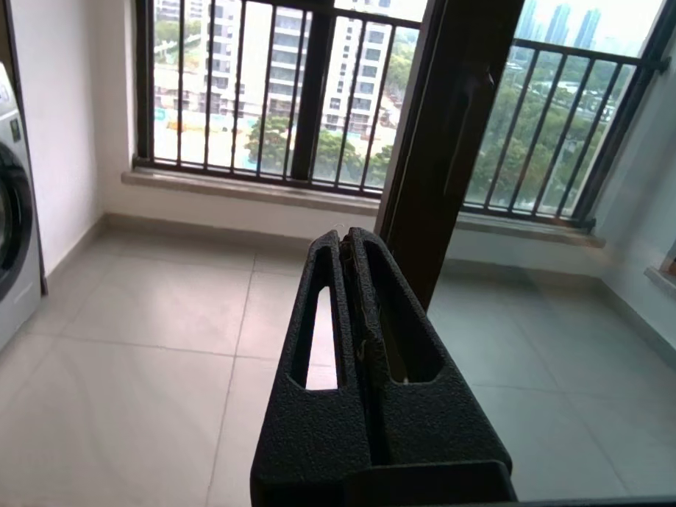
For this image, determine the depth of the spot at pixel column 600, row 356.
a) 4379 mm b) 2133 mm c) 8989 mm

b) 2133 mm

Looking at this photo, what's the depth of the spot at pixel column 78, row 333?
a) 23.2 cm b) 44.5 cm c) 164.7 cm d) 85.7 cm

c) 164.7 cm

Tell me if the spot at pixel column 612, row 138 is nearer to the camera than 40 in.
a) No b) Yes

a) No

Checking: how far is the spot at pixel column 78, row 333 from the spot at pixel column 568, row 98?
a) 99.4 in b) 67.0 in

a) 99.4 in

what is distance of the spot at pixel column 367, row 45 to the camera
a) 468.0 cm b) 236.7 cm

b) 236.7 cm

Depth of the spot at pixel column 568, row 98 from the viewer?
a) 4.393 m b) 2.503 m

b) 2.503 m

